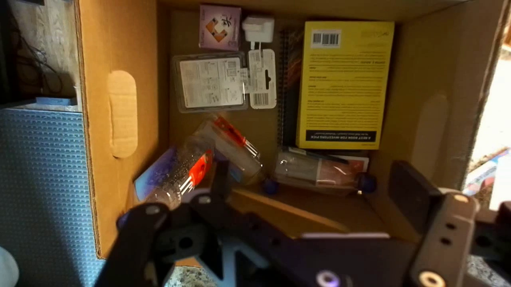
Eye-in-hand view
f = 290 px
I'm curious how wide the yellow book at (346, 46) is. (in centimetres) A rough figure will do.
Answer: Approx. 14 cm.
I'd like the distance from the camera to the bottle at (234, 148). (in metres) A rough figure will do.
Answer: Approx. 0.50 m.
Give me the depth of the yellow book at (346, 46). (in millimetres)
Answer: Approx. 468 mm.
